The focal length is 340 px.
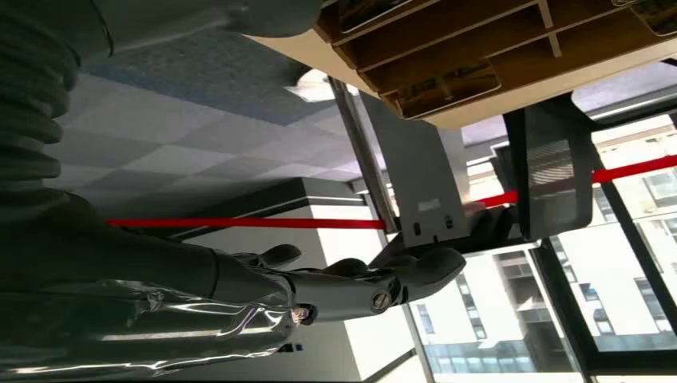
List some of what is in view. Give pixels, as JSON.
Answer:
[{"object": "organizer", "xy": [449, 47]}]

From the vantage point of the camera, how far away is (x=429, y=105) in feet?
0.687
